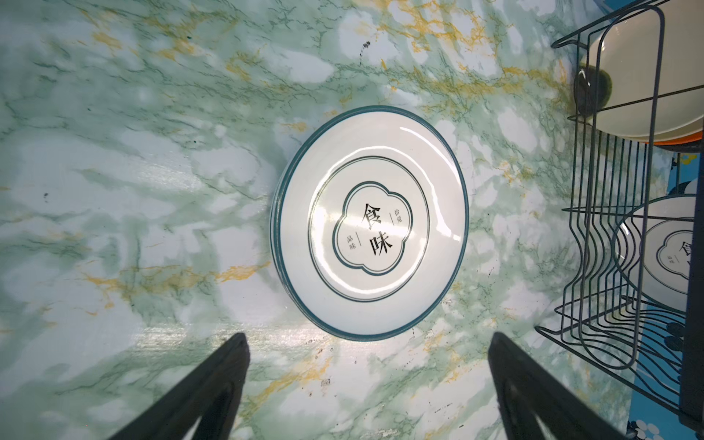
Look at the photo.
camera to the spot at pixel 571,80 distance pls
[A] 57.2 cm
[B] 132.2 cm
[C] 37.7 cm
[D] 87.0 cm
C
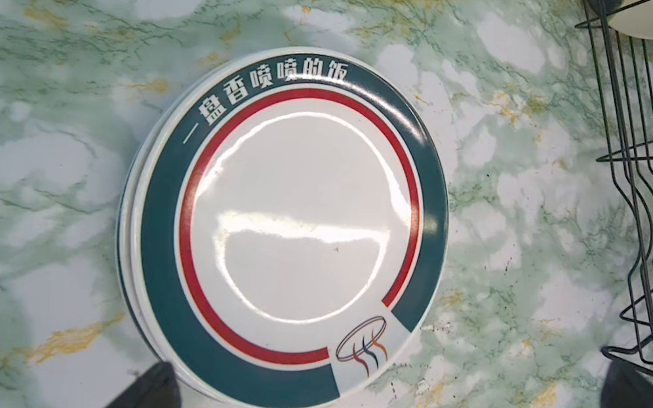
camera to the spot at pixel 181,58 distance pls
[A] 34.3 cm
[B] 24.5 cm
B
